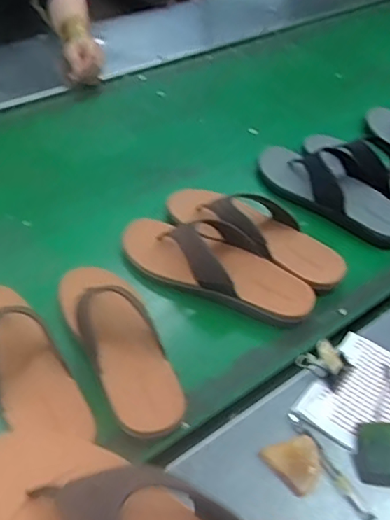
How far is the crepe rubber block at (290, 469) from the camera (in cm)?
56.5
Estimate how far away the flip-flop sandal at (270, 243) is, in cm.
78.5
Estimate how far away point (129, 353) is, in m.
0.607
